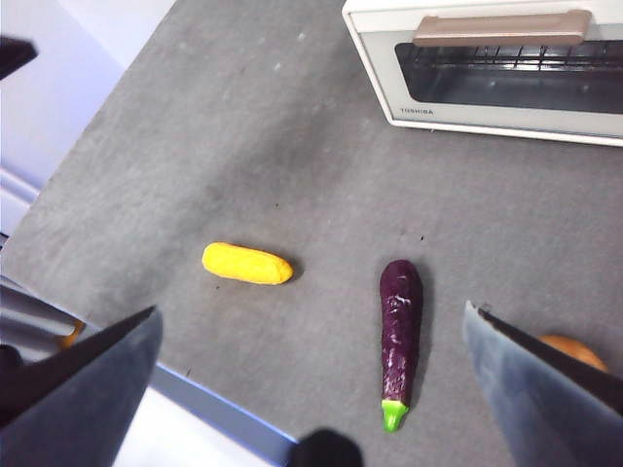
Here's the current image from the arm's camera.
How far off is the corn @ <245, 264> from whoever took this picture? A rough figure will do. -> 54cm
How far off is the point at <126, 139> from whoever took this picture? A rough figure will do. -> 84cm
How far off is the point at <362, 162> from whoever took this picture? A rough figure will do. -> 59cm
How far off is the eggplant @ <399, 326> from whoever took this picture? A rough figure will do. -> 43cm
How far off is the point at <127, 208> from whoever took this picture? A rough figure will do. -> 74cm
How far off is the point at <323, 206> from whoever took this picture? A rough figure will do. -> 58cm
